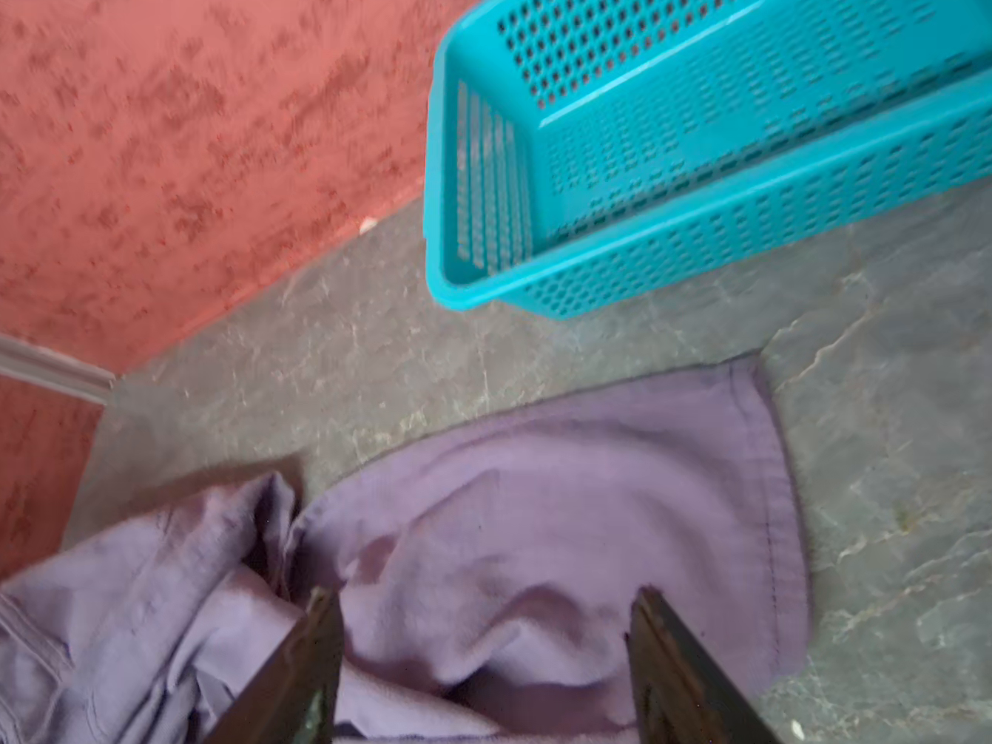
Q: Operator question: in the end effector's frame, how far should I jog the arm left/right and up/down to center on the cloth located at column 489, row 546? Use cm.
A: Move the gripper 0.5 cm right and 17.4 cm down.
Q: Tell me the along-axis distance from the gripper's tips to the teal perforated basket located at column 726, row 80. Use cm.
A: Estimated 35.1 cm.
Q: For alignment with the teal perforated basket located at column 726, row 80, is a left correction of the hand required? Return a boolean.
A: false
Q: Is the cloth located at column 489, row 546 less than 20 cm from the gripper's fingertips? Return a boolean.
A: false
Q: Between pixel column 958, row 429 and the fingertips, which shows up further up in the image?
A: In the image, pixel column 958, row 429 appears further up.
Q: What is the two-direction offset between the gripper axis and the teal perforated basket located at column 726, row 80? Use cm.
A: Go 18.1 cm right and 8.5 cm up.
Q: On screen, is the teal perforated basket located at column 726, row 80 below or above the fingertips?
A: The teal perforated basket located at column 726, row 80 appears above the fingertips in the picture.
